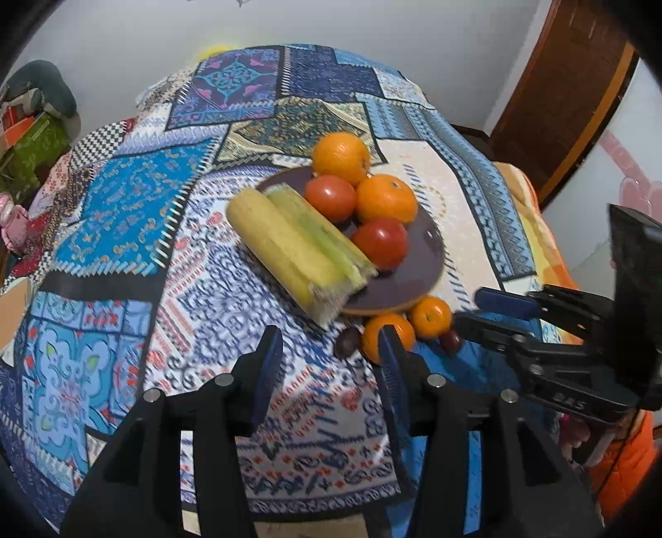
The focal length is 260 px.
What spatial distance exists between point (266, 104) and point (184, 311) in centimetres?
37.4

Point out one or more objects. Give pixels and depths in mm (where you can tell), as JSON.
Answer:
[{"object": "brown plate", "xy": [417, 265], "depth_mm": 223}, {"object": "patchwork cloth", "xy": [124, 215], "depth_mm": 209}, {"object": "wooden door", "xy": [571, 82]}]

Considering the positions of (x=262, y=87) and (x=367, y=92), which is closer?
(x=262, y=87)

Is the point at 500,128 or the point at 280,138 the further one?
the point at 500,128

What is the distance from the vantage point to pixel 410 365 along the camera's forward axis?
0.276 feet

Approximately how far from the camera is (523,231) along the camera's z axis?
276 millimetres

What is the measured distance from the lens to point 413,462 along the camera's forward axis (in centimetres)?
12.5

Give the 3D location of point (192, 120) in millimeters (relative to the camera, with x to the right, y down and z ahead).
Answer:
(-239, -250, 334)

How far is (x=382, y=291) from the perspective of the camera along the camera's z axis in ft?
0.653

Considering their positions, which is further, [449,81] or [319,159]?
[449,81]

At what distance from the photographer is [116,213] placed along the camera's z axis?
8.20 inches

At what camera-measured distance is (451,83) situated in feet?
4.281

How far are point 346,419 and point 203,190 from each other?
247 mm

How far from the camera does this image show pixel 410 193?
0.752 ft

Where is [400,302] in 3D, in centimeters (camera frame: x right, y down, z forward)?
(5.1, 2.6, 18.5)

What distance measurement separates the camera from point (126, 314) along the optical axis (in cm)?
15.4

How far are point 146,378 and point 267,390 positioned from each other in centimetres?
11.8

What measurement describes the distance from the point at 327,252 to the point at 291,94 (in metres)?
0.370
